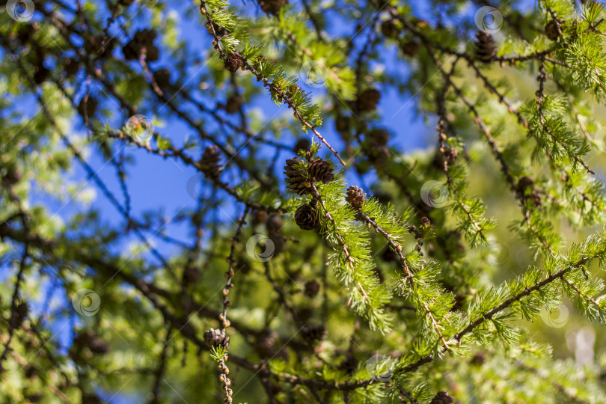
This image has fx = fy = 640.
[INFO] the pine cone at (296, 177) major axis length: 2.9 centimeters.
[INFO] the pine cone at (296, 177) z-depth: 47.8 centimeters.
